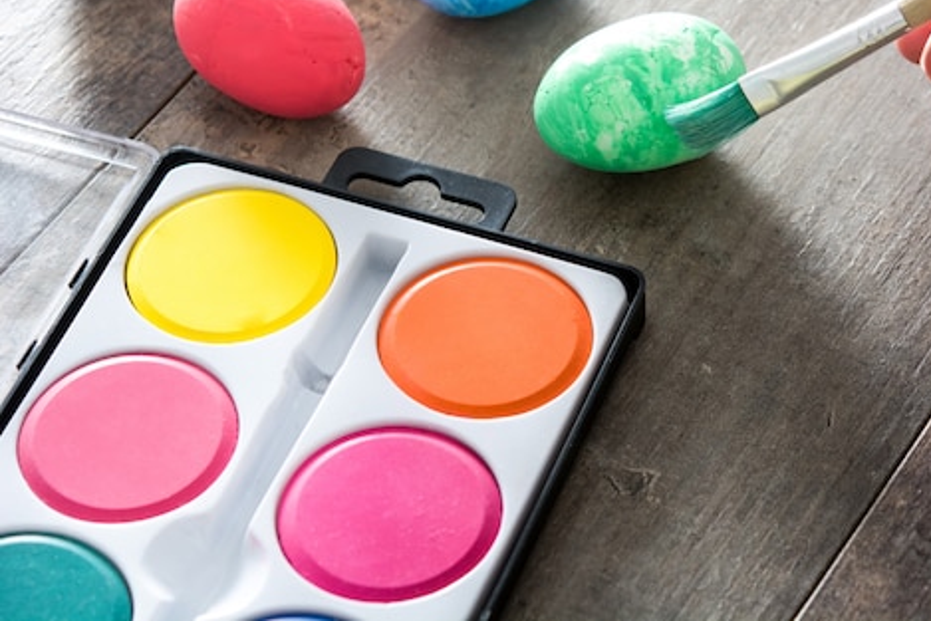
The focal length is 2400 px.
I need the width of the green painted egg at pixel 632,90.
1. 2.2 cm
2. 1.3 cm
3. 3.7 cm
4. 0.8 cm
3. 3.7 cm
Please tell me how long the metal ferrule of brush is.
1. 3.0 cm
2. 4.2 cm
2. 4.2 cm
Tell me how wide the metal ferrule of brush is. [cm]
0.9 cm
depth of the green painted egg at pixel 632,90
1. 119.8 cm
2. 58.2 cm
2. 58.2 cm
